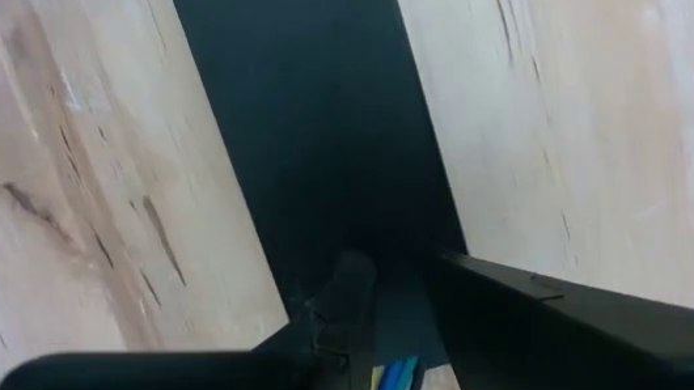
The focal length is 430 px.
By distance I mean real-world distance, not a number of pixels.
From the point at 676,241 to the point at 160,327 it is 0.184 metres.
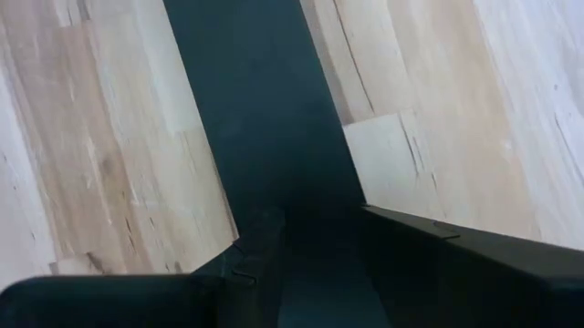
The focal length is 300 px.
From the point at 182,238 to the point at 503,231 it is 0.165 metres.
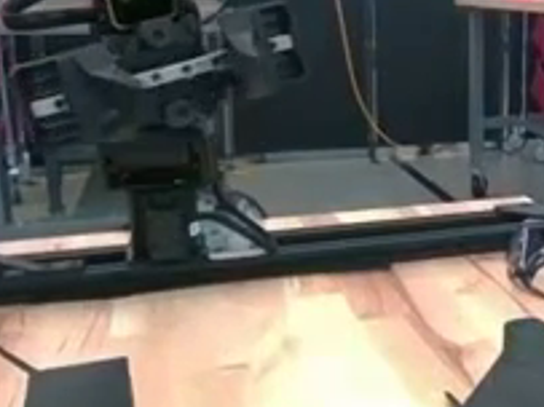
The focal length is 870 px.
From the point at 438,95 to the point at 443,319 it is 3.509 metres.
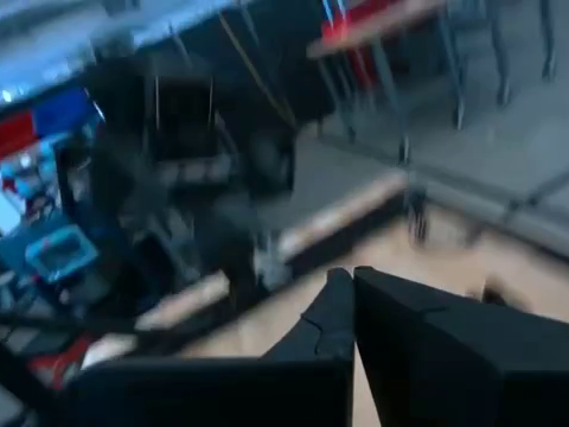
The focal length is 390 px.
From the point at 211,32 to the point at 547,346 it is 3.673 metres.
